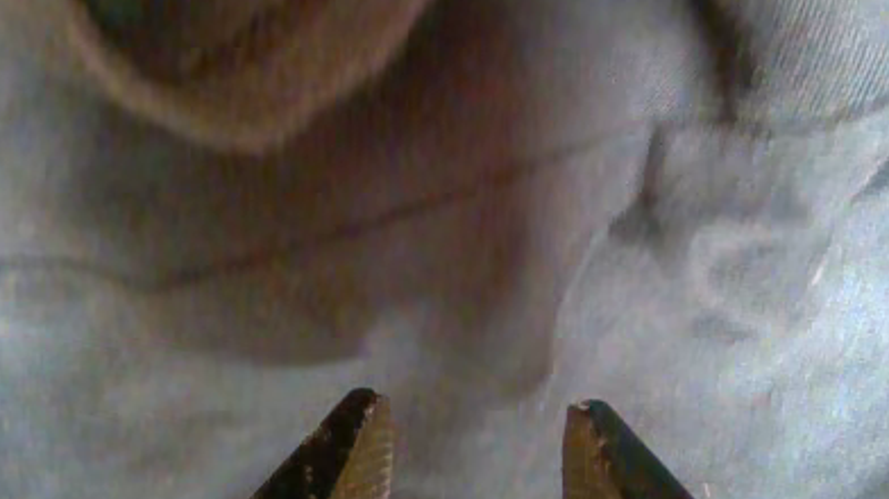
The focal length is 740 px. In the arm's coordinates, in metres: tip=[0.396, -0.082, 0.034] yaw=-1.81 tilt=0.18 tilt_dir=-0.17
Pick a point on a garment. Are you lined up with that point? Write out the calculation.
Garment: pixel (704, 134)
Where the gripper would land: (480, 309)
Offset right in the image: about 0.037 m
Offset up in the image: about 0.030 m
Image right, in the arm's axes = (cos(yaw), sin(yaw)) = (cos(-1.81), sin(-1.81)) = (-0.237, -0.972)
Image up, in the arm's axes = (-sin(yaw), cos(yaw)) = (0.972, -0.237)
Move = offset right * image right + offset up * image up = 0.037 * (-0.237, -0.972) + 0.030 * (0.972, -0.237) = (0.020, -0.043) m
Target = tip + move = (0.396, -0.082) + (0.020, -0.043) = (0.416, -0.125) m
Distance to move = sqrt(0.020^2 + (-0.043)^2) = 0.047 m
Lined up (within 0.02 m)? 0.047 >= 0.02, so no
